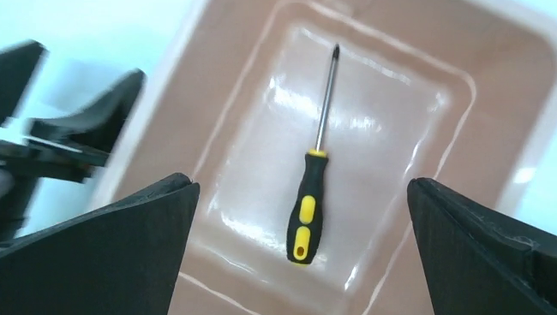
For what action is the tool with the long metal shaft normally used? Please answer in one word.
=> Screwing
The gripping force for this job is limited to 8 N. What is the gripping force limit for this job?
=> The gripping force limit for this job is 8 N.
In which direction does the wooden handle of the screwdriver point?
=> The screwdriver's handle is not wooden; it is black and yellow and points toward the bottom of the image.
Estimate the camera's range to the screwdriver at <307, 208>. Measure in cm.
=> 32.5 cm, roughly.
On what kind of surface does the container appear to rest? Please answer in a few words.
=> A pale, light-blue surface
